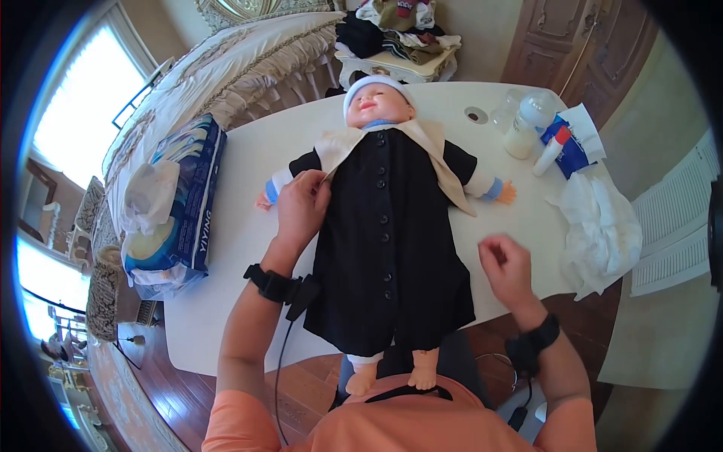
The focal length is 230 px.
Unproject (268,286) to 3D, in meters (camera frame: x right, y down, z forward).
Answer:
(-0.127, 0.065, 0.258)

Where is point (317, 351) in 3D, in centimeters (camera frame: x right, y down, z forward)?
(-8.3, 17.8, 31.2)

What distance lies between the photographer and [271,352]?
30.6 centimetres

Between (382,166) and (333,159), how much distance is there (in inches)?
3.50

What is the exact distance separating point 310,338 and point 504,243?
30.4 cm

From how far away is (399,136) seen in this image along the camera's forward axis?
0.308 meters

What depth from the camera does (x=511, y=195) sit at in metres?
0.350

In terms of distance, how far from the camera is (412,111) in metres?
0.359

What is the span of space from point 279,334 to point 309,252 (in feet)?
0.457

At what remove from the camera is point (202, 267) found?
1.101ft

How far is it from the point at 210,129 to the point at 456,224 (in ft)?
1.821

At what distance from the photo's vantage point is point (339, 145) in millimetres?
316

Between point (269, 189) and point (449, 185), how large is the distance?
29.9 centimetres

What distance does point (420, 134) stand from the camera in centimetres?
31.1

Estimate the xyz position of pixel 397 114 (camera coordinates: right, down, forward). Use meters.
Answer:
(0.039, -0.186, 0.327)

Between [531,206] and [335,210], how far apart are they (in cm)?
35.1

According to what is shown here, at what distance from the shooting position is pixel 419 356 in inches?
10.91

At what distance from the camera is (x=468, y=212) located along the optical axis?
36.4cm
